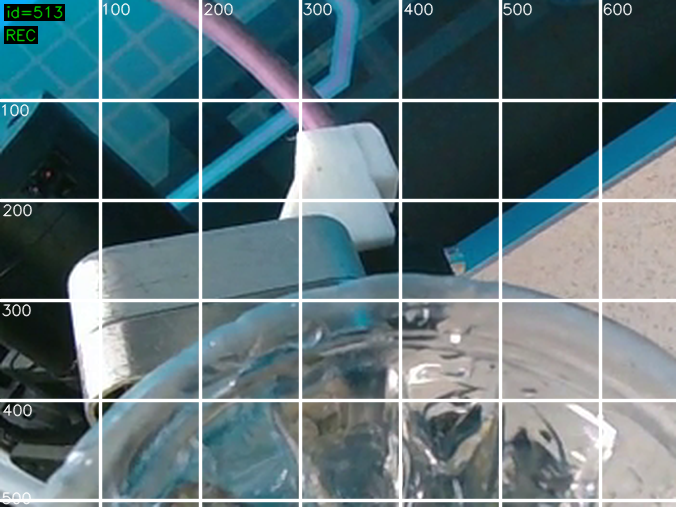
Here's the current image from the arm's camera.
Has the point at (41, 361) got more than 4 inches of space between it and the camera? yes
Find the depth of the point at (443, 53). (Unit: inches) about 26.9 inches
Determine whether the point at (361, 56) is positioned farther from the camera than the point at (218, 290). yes
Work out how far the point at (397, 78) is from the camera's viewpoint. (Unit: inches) about 27.2 inches
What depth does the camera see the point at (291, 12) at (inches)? about 25.8 inches
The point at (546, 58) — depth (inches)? about 27.3 inches
